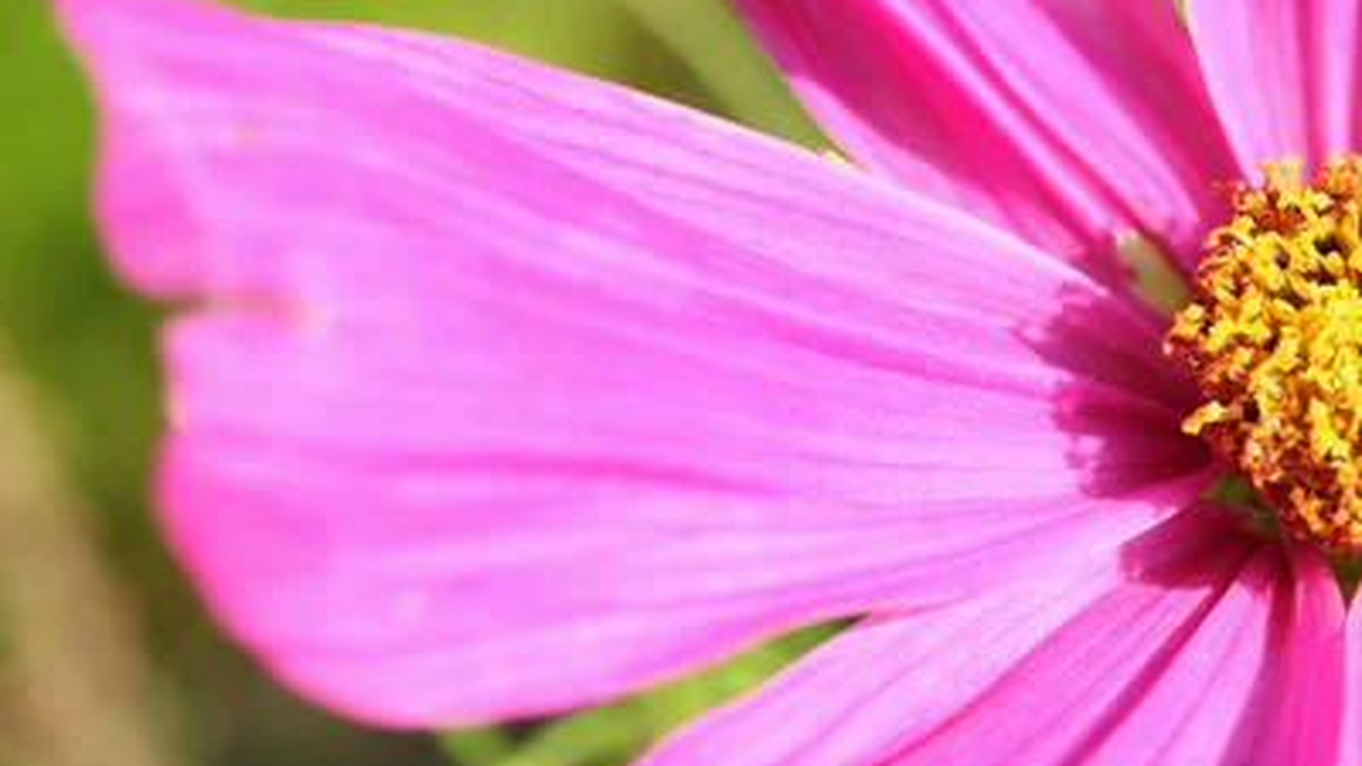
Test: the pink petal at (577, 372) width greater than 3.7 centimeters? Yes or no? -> No
